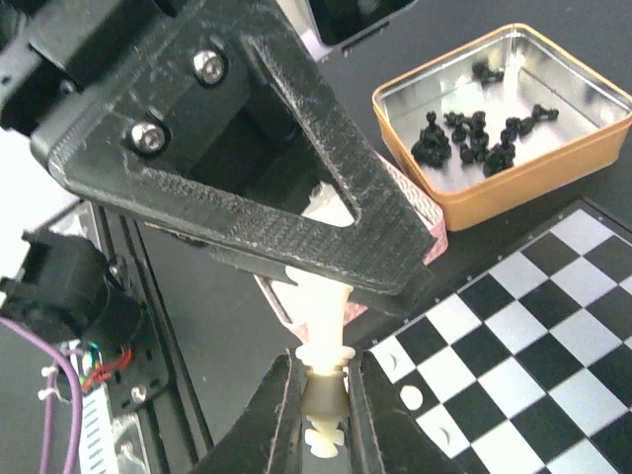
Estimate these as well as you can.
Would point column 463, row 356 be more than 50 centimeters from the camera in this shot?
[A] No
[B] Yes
A
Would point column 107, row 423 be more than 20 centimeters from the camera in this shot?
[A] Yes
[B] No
A
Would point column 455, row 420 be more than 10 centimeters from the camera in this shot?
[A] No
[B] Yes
B
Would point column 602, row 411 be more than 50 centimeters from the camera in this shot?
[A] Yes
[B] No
B
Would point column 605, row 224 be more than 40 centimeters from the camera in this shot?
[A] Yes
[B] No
B
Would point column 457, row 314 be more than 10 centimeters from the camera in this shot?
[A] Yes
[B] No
A
